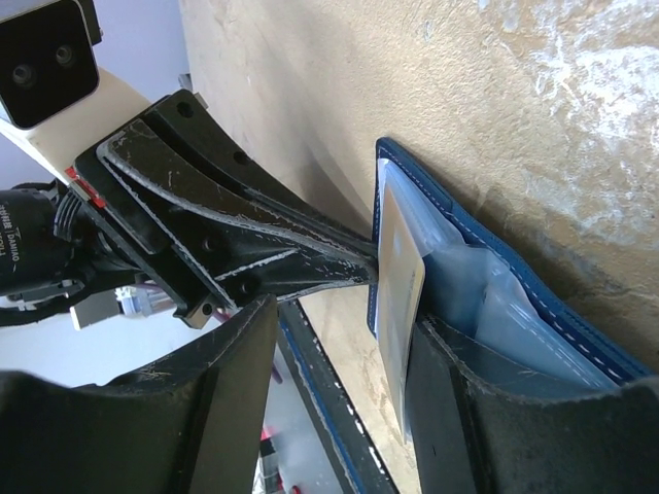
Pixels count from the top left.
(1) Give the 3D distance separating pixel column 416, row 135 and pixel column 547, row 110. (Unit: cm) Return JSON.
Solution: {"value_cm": 5.2}
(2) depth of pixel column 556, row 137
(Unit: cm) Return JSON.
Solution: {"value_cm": 9.2}
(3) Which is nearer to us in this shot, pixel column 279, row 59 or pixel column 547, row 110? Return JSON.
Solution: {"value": "pixel column 547, row 110"}
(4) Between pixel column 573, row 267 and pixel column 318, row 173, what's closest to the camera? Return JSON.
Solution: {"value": "pixel column 573, row 267"}
